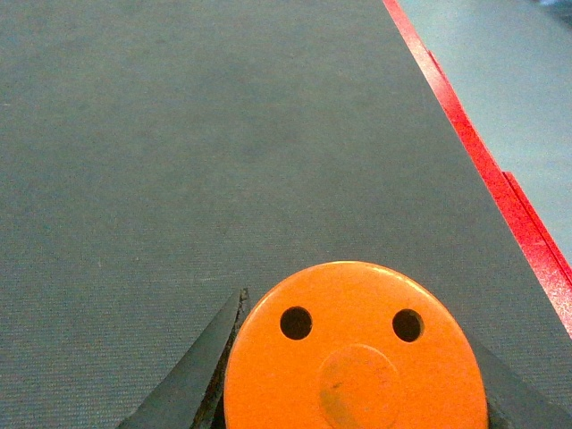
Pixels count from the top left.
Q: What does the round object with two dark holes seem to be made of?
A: It seems to be made of plastic.
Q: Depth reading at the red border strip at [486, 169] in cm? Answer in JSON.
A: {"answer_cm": 38.1}
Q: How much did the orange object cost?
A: Can't tell from the photo.
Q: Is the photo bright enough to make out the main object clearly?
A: Yes, the lighting is bright enough to see the main object clearly.
